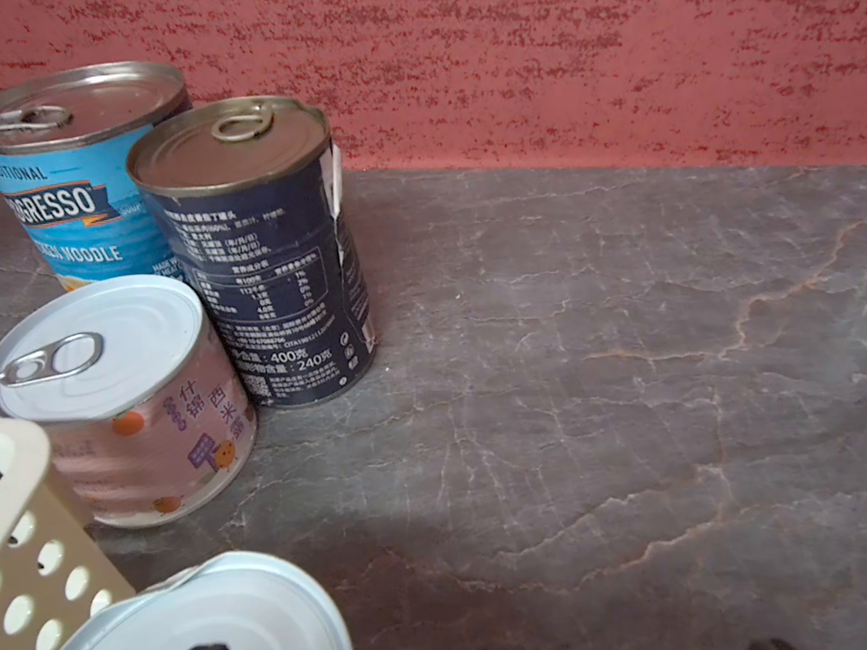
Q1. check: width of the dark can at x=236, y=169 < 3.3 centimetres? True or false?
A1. false

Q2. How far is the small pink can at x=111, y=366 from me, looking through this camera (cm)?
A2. 19.6 centimetres

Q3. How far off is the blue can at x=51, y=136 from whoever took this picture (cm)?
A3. 21.3 centimetres

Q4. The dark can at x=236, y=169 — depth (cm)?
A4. 19.4 centimetres

